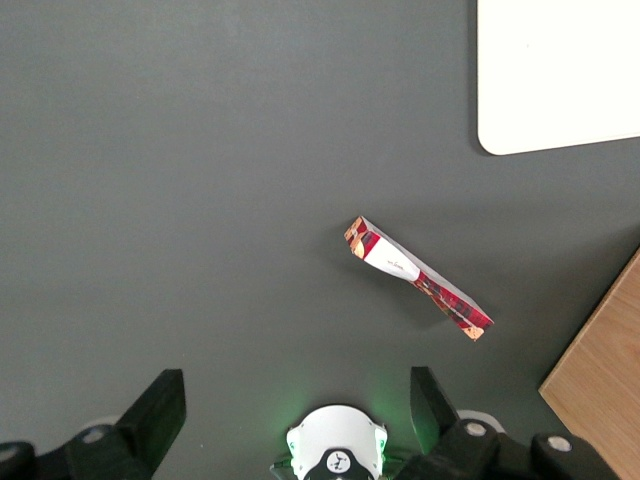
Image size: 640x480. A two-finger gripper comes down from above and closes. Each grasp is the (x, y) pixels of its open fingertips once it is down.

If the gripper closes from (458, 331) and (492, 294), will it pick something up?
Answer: No

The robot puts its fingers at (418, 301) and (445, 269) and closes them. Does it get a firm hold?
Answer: Yes

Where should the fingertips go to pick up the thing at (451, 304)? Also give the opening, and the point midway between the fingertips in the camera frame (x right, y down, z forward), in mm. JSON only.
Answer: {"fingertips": [[415, 289], [435, 268]], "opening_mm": 42, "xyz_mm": [149, 49, 562]}

